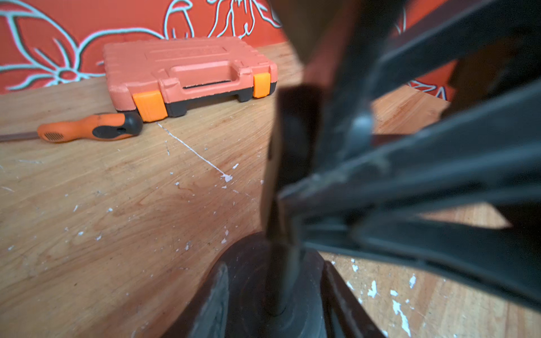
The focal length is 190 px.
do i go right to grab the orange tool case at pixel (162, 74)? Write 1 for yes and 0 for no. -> 0
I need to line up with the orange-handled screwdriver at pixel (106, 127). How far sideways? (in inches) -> left: 8.4 in
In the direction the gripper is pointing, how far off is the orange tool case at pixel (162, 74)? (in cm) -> 24.7 cm
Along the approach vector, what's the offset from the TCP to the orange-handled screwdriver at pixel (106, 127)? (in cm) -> 17.2 cm
